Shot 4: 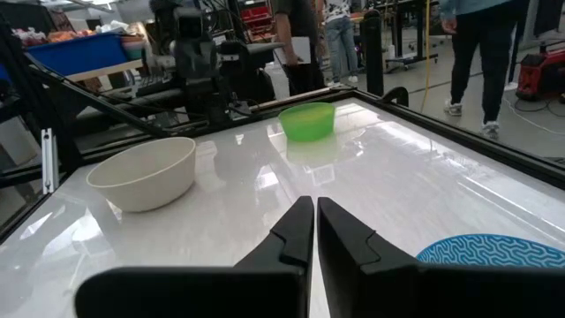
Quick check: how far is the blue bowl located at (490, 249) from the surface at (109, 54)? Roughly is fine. Close to 159 cm.
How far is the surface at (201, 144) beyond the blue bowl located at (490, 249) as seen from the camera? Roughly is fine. I'd say 50 cm.
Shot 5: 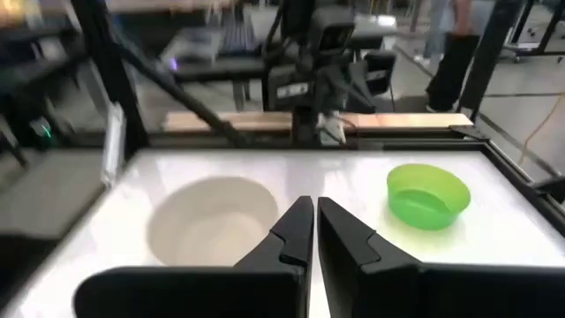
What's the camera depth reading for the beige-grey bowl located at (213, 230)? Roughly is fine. About 41 cm.
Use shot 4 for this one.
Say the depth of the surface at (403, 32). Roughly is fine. The depth is 370 cm.
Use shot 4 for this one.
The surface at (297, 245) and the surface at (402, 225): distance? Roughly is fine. Looks like 31 cm.
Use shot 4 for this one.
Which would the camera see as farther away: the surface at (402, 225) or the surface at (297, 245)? The surface at (402, 225) is the farther one.
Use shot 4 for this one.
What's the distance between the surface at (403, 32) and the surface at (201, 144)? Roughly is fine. Roughly 384 cm in a straight line.
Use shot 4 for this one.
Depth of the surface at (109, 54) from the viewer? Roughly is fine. The camera is 133 cm from the surface at (109, 54).
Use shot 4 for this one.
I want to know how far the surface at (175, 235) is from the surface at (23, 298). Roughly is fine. Approximately 18 cm.
